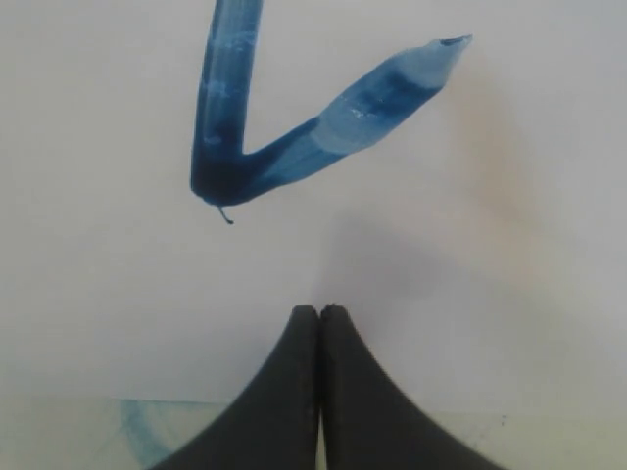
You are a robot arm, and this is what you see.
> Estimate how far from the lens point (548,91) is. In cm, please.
Approximately 17.7 cm.
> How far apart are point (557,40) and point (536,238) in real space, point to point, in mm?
Roughly 82 mm in a straight line.
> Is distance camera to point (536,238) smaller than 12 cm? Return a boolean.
False
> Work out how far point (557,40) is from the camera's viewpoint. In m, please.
Close to 0.186 m.
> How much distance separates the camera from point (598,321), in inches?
Maybe 5.9 in.
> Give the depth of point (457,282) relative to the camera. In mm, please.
The camera is 150 mm from point (457,282).
